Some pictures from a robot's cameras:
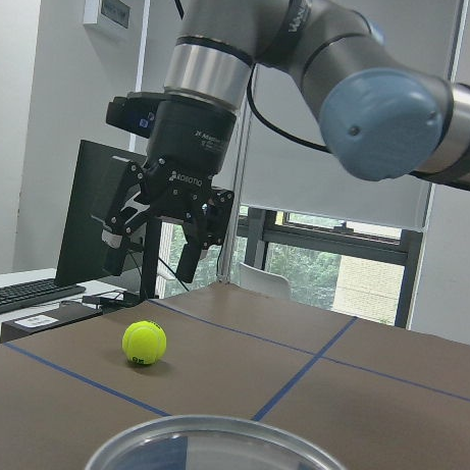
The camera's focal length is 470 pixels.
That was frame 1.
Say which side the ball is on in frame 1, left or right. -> Left
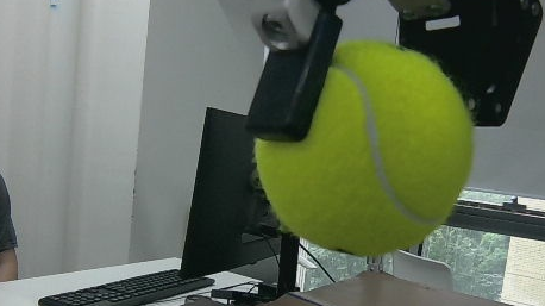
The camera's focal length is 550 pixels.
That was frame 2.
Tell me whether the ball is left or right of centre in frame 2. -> Right
